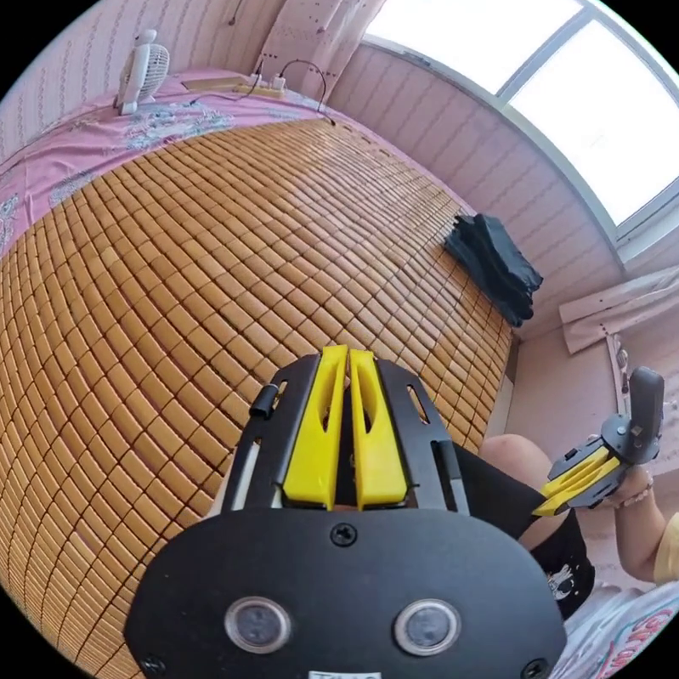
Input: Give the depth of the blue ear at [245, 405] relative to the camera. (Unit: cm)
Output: This image doesn't seem to have a blue ear in it.
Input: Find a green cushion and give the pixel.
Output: I can't tell, because I don't see any green cushion.
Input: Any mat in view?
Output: yep
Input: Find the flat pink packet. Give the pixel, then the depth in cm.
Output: I can't tell, because I don't see any flat pink packet.
